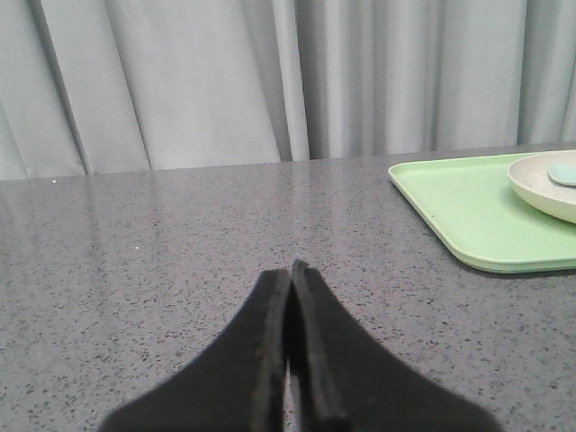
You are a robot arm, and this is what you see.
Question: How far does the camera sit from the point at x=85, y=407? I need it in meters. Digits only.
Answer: 0.223

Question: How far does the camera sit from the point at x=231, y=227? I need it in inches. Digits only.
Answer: 17.1

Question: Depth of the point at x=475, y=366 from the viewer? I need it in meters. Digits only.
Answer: 0.229

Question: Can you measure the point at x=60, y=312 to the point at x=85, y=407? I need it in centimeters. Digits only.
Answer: 10.7

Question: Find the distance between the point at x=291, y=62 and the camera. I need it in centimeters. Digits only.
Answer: 59.2

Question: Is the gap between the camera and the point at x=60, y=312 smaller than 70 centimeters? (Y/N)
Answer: Y

